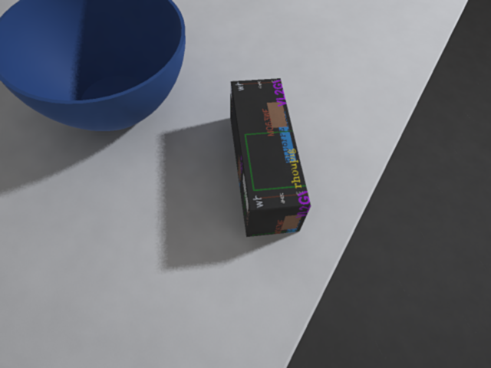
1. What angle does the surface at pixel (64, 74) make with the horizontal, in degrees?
52
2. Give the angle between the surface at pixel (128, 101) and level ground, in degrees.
84
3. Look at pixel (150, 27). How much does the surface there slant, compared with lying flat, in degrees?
65
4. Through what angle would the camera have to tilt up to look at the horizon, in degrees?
60
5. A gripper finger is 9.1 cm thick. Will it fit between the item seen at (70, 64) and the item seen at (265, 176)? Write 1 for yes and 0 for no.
0
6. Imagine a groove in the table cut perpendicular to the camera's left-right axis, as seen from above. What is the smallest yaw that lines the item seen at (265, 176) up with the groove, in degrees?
11
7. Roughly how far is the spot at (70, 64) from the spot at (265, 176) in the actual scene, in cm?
23.9
